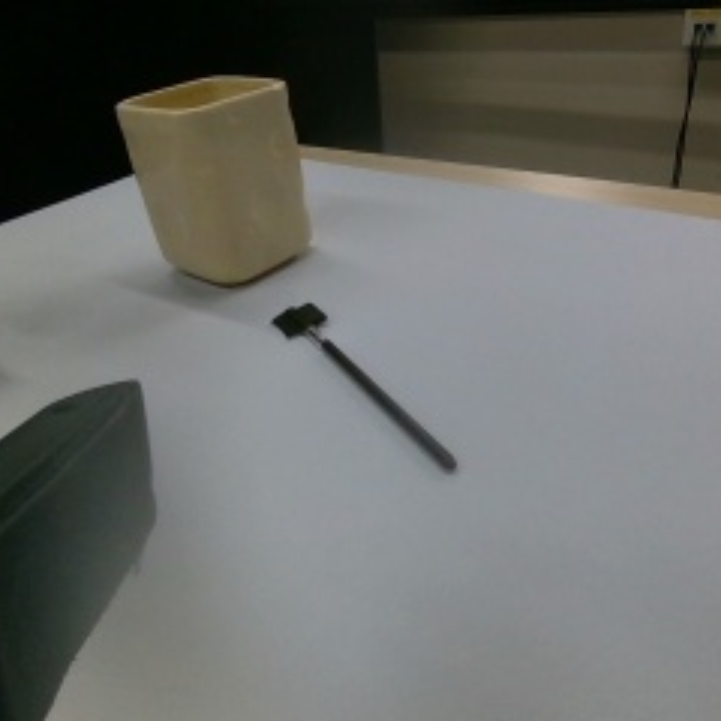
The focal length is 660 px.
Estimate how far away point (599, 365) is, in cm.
30.1
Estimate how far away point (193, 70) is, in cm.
105.3
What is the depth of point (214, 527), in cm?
24.3
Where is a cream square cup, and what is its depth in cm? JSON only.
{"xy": [208, 127], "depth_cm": 35.7}
